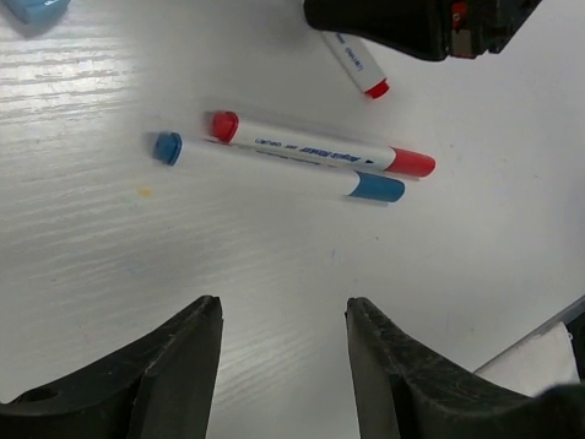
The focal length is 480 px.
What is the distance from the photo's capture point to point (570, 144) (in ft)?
1.148

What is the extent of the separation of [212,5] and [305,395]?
0.172m

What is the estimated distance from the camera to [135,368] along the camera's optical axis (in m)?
0.087

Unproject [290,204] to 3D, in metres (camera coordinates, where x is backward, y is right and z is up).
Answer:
(-0.216, -0.001, 0.007)

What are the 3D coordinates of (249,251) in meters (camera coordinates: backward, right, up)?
(-0.202, -0.018, -0.014)

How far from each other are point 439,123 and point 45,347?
22.6 centimetres

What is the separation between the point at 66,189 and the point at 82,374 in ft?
0.327

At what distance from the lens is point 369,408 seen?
0.101 metres

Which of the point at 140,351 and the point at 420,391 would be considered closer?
the point at 420,391

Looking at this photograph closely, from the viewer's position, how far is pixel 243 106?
0.686 feet

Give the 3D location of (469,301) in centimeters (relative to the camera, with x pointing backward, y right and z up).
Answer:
(-27.2, 10.2, -4.7)

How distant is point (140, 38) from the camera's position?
18.9 cm

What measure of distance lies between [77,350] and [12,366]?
20 mm

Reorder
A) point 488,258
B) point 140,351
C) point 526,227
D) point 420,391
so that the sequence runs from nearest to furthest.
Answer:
point 420,391, point 140,351, point 488,258, point 526,227

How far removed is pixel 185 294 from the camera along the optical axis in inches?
7.31

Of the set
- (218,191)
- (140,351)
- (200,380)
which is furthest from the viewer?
(218,191)

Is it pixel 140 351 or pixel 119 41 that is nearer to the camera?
pixel 140 351

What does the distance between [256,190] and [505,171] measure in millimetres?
180

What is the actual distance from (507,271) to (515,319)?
31mm

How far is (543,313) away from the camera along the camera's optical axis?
31.0cm

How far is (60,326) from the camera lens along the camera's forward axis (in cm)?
16.1

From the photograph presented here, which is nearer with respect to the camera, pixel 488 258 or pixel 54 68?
pixel 54 68

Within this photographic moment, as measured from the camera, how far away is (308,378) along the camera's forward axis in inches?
8.27
